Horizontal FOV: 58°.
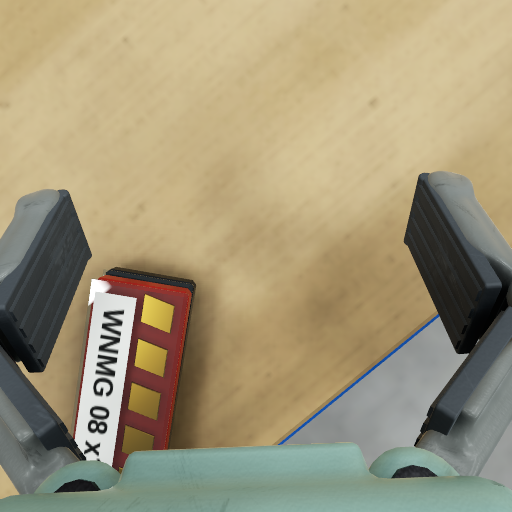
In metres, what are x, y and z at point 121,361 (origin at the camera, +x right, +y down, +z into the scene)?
(-0.056, 0.044, 0.190)

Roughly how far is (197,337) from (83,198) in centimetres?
8.4

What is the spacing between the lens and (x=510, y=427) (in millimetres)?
1247

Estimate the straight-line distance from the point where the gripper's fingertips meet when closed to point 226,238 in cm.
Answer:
8.0

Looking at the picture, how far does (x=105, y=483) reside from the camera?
6.7cm

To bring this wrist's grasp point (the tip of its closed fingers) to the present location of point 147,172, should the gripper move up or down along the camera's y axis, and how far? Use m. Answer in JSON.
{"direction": "up", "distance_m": 0.026}

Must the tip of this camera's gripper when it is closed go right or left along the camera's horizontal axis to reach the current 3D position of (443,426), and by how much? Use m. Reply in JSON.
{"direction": "right", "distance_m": 0.034}

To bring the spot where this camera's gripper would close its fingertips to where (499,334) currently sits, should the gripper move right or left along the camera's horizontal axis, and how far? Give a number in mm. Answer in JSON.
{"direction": "right", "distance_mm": 48}

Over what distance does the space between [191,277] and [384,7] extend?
15.0 centimetres

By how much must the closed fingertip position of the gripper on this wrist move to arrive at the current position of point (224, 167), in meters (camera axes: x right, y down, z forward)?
(-0.011, -0.028, 0.077)

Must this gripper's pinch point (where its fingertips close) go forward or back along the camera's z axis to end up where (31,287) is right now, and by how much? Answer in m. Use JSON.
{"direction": "back", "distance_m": 0.031}

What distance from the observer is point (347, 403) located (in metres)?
1.241

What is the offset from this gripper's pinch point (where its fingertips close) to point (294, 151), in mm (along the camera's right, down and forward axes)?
(21, -36, 76)

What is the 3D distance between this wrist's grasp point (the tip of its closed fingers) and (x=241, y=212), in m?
0.079

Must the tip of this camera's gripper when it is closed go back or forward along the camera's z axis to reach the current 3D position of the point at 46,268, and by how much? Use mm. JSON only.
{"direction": "back", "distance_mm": 22}

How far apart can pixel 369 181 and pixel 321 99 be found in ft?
0.142

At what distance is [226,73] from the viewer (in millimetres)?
209

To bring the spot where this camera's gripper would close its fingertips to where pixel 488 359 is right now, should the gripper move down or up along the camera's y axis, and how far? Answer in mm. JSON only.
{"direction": "down", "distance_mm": 31}

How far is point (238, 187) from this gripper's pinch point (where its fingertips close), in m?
0.080

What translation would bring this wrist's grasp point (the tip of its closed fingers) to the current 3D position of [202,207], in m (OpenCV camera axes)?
(-0.022, -0.010, 0.078)
